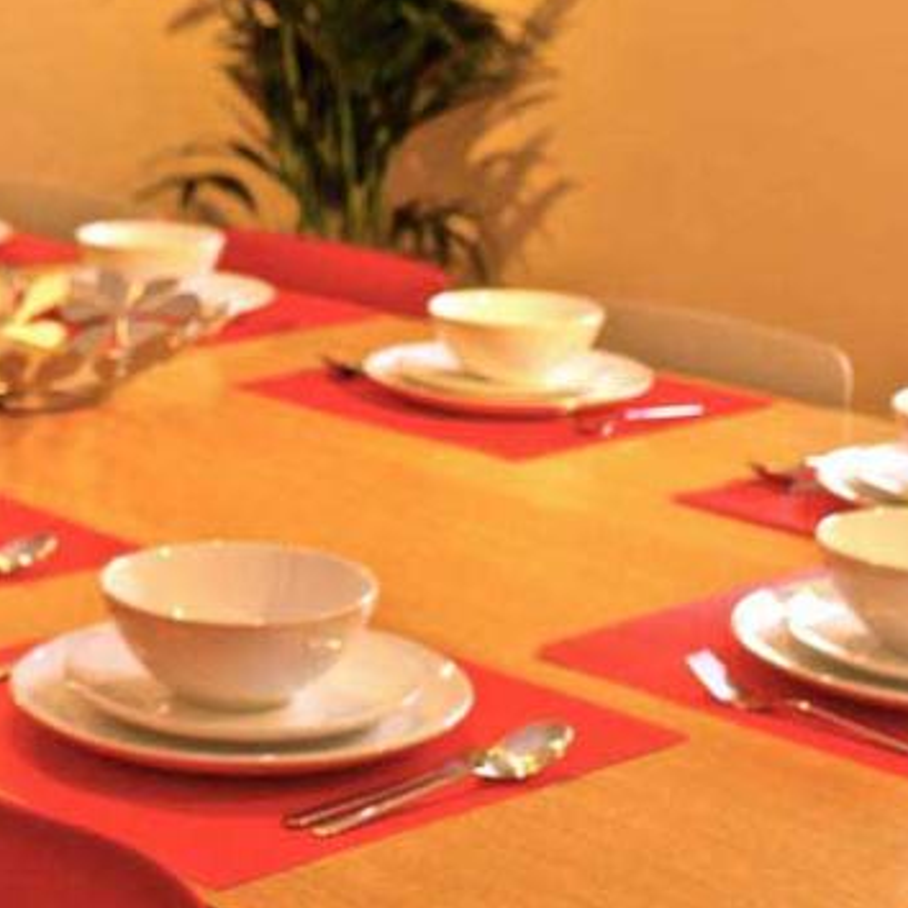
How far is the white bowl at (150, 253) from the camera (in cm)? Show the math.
Opposite edges: (75, 241), (224, 247)
Real span across the view ≈ 16.3 cm
Span in the image = √((224 - 75)² + (247 - 241)²) = 149 px
Focal length ≈ 2590 px
Depth = focal length · real span / span in the image = 2590 · 16.3 / 149 = 283.3 cm
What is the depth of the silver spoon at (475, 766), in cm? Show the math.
Opposite edges: (310, 834), (576, 732)
Real span across the view ≈ 15.7 cm
Span in the image = √((576 - 310)² + (834 - 732)²) = 285 px
Depth = focal length · real span / span in the image = 2590 · 15.7 / 285 = 142.7 cm
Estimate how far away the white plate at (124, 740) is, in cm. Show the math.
Opposite edges: (9, 693), (473, 708)
Real span across the view ≈ 26.1 cm
Span in the image = √((473 - 9)² + (708 - 693)²) = 464 px
Depth = focal length · real span / span in the image = 2590 · 26.1 / 464 = 145.7 cm
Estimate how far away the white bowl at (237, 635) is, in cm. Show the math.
Opposite edges: (99, 593), (376, 605)
Real span across the view ≈ 15.7 cm
Span in the image = √((376 - 99)² + (605 - 593)²) = 277 px
Depth = focal length · real span / span in the image = 2590 · 15.7 / 277 = 146.8 cm
